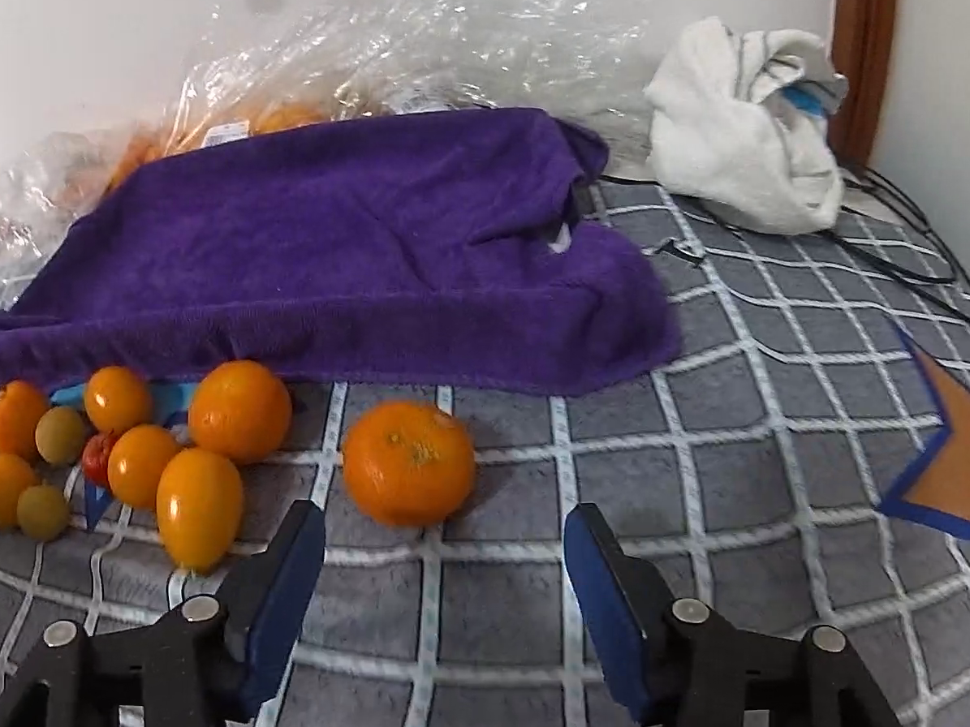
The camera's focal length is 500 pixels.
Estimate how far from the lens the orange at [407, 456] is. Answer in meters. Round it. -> 0.15 m
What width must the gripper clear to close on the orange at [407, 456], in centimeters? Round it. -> 4 cm
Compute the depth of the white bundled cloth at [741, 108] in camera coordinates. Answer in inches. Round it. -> 8 in
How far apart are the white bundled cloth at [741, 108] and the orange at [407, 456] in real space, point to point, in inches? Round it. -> 10 in
